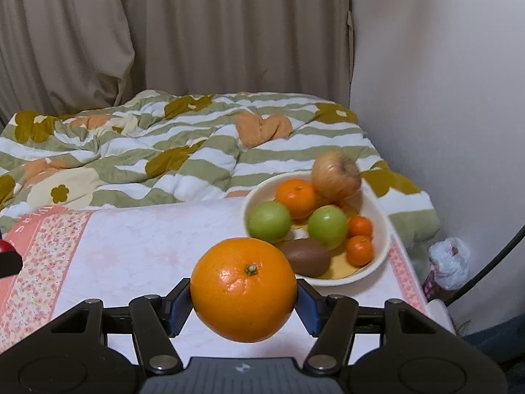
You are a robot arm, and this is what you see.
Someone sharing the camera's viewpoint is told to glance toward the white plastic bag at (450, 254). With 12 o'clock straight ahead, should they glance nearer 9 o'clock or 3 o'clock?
3 o'clock
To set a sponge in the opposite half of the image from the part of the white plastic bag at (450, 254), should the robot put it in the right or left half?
Left
